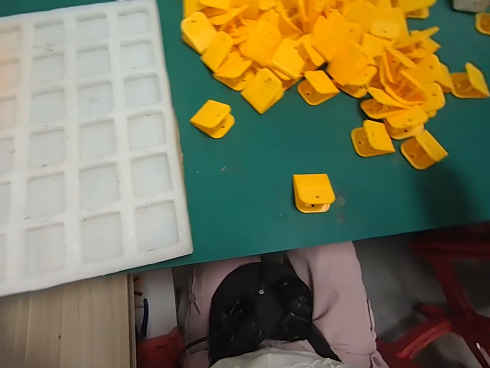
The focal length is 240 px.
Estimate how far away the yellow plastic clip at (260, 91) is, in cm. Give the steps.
Edges: (249, 104), (277, 76)
Physical size ≈ 6.1 cm
Apparent size = √((277 - 249)² + (104 - 76)²) = 40 px
Distance from the camera = focal length × physical size / apparent size = 240 × 6.1 / 40 = 36.6 cm
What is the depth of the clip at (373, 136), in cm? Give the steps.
Edges: (351, 139), (391, 139)
Physical size ≈ 5.9 cm
Apparent size = 391 - 351 = 40 px
Distance from the camera = focal length × physical size / apparent size = 240 × 5.9 / 40 = 35.4 cm
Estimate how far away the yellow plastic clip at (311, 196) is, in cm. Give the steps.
Edges: (293, 193), (334, 193)
Physical size ≈ 5.7 cm
Apparent size = 334 - 293 = 41 px
Distance from the camera = focal length × physical size / apparent size = 240 × 5.7 / 41 = 33.4 cm
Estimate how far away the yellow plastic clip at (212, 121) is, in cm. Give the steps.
Edges: (228, 104), (204, 132)
Physical size ≈ 5.5 cm
Apparent size = √((228 - 204)² + (132 - 104)²) = 37 px
Distance from the camera = focal length × physical size / apparent size = 240 × 5.5 / 37 = 35.7 cm
